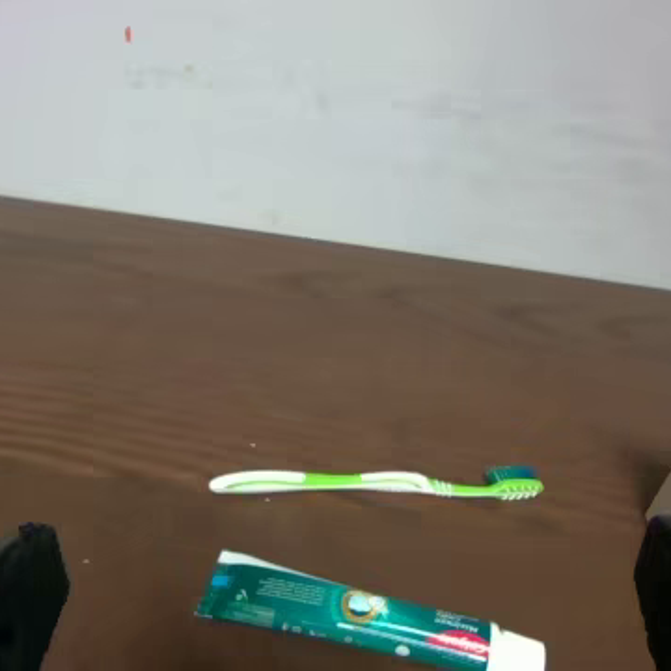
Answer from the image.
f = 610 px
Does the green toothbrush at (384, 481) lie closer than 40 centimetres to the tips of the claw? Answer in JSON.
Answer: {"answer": true}
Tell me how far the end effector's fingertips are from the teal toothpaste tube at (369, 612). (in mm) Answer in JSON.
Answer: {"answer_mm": 177}
